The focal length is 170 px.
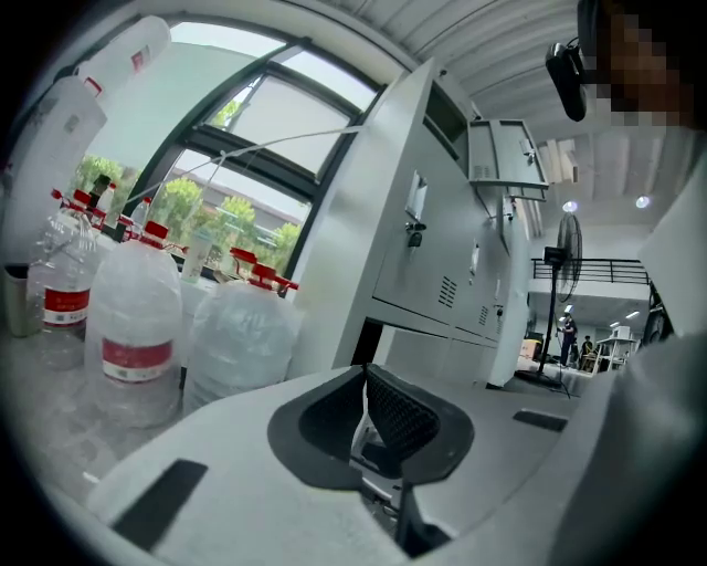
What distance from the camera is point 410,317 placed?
0.30 meters

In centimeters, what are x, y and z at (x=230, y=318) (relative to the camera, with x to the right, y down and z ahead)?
(-25.8, 7.0, 28.4)

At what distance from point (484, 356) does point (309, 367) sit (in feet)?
2.26

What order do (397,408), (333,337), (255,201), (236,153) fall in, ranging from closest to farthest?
(397,408), (333,337), (236,153), (255,201)

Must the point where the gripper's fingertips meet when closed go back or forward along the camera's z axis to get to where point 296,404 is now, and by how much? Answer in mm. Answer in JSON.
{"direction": "back", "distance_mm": 48}

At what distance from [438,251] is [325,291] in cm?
25.0

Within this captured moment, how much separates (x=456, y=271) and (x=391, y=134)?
0.40m

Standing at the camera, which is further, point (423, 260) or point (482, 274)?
point (482, 274)

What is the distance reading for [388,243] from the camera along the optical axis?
0.26 meters

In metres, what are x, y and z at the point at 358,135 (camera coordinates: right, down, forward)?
(-0.006, -1.029, 0.937)

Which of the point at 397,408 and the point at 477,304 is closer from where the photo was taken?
the point at 397,408

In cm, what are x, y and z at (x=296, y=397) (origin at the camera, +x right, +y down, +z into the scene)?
(-3.0, 5.4, 6.8)

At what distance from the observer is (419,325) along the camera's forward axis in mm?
315

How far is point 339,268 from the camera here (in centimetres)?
30.6

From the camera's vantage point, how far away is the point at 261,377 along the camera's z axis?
0.957ft

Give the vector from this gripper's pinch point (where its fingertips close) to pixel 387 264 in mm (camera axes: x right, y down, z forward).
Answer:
(36, -84, 153)

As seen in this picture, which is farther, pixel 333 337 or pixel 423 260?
pixel 423 260

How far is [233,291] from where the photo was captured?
12.39 inches

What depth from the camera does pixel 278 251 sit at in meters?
0.84

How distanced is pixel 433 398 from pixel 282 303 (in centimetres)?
37.8

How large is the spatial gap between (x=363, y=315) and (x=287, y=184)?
3.007 feet

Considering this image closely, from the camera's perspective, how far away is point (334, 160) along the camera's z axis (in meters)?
0.89

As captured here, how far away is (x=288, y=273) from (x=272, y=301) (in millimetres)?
478

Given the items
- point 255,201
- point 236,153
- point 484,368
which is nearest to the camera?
point 236,153

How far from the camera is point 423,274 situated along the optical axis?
31.3 centimetres

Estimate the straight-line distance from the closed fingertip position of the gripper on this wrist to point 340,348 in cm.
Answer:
12.8

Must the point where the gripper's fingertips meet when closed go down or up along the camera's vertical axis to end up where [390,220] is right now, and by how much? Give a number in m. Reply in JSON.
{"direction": "up", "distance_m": 0.157}
